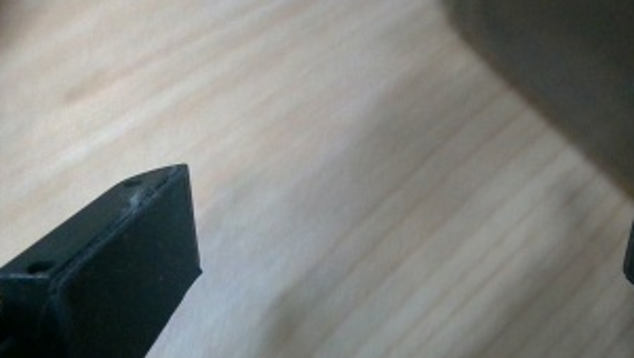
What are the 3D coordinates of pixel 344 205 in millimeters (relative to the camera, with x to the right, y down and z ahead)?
(8, 8, 132)

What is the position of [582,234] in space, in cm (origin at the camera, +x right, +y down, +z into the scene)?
(7.2, 1.5, 11.7)

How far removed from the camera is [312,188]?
13.6 centimetres

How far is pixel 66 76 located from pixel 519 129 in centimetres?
15.5

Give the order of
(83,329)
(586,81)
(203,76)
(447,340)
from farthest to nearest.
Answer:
(203,76), (586,81), (447,340), (83,329)

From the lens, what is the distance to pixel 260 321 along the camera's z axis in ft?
0.40

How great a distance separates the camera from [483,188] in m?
0.13

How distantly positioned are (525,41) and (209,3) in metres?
0.12

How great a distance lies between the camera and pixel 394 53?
154 millimetres

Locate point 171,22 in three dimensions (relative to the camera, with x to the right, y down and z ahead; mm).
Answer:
(-53, -58, 175)

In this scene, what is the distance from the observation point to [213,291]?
0.13 m

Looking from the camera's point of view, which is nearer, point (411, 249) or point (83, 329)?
point (83, 329)

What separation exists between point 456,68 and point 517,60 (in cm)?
2.0

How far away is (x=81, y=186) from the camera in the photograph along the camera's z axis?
14.8 centimetres

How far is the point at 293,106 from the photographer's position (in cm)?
15.0

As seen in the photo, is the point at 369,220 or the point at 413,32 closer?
the point at 369,220

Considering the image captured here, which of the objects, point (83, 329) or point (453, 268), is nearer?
point (83, 329)

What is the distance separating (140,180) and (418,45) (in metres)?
0.10

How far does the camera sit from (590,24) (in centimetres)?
14.7

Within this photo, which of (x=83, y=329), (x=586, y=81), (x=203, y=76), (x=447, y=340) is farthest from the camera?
(x=203, y=76)

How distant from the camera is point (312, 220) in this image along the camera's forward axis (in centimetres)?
13.1

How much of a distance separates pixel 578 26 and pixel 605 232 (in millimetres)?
75
